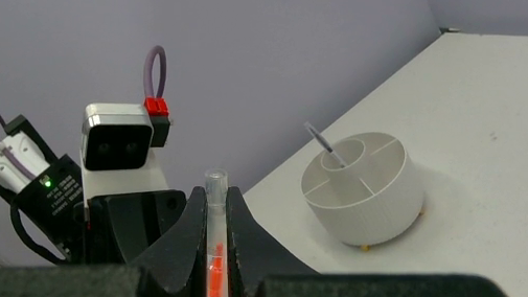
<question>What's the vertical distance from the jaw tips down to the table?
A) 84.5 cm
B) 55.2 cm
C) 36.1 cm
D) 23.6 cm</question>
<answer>C</answer>
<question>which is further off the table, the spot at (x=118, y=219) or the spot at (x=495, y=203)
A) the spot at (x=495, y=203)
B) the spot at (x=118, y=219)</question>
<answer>B</answer>
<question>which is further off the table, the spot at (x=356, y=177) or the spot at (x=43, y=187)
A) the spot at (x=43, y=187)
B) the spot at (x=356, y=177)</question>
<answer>A</answer>
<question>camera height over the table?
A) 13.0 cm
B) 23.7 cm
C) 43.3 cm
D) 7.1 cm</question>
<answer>C</answer>
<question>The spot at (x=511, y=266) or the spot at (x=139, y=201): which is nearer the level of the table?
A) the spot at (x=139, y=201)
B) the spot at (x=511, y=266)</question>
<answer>B</answer>
